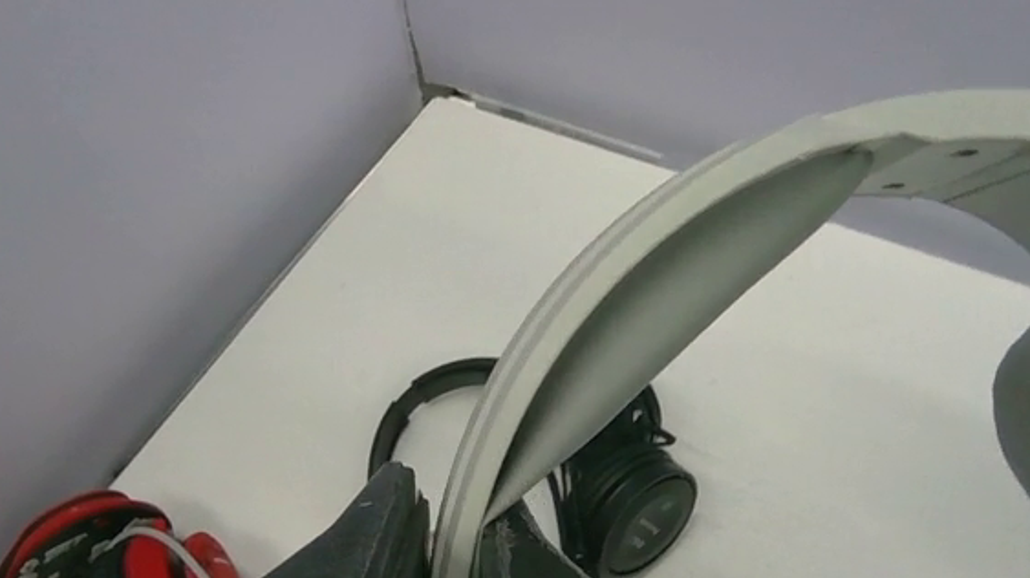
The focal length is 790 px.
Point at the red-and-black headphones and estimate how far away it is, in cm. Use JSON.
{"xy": [99, 560], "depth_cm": 38.3}
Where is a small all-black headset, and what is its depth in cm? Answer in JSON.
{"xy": [622, 489], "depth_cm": 38.1}
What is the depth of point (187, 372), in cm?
56.4
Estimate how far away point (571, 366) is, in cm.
12.1
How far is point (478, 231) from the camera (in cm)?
56.4
